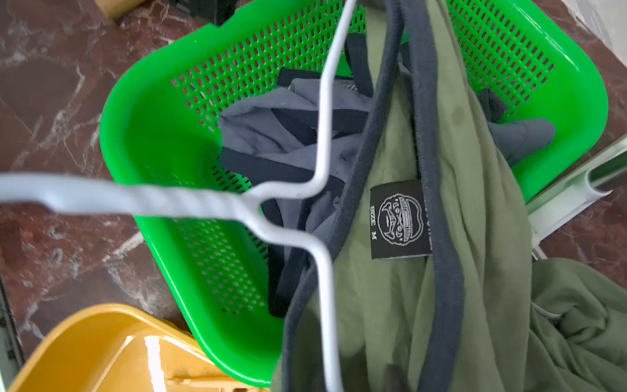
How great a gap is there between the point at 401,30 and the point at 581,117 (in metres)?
0.211

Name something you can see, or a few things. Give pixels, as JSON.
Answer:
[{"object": "thin wire hanger", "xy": [326, 125]}]

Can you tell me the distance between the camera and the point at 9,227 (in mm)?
348

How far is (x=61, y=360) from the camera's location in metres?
0.260

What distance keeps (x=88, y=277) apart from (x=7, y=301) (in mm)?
81

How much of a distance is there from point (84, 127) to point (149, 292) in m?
0.187

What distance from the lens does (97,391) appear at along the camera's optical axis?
0.291 m

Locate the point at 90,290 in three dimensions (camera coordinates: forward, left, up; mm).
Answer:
(323, 202, -81)

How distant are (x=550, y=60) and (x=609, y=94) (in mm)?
164

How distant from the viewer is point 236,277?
0.278 m

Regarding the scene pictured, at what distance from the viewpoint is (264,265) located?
0.312 metres

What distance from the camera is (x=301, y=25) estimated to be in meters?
0.317

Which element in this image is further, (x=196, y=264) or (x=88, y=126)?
(x=88, y=126)

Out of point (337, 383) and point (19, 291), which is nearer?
point (337, 383)

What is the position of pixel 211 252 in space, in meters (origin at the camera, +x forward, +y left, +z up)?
(0.268, 0.079, -0.042)

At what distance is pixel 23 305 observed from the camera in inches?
12.74

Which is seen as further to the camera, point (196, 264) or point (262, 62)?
point (262, 62)

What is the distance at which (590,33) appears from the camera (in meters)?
0.377
